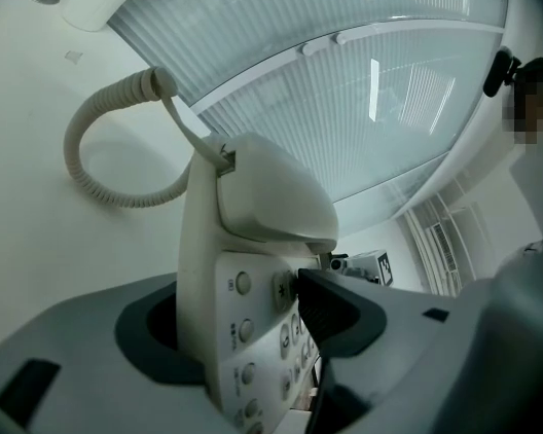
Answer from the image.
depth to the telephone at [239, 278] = 6 centimeters
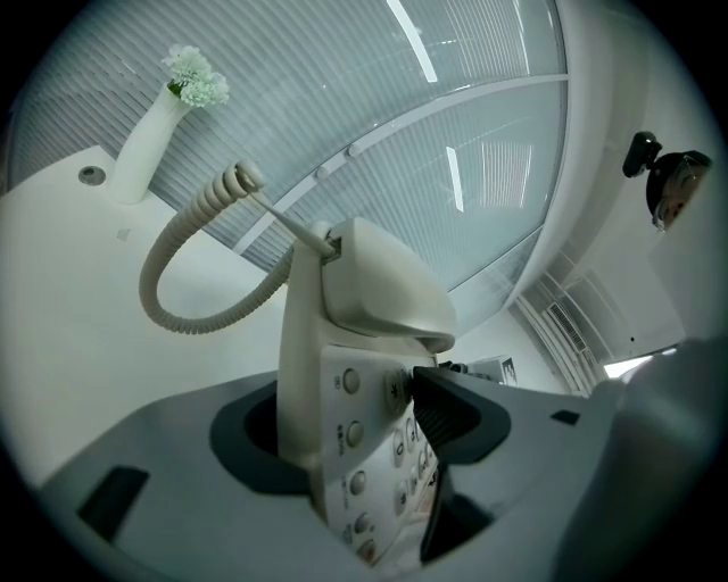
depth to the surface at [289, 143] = 30 centimeters
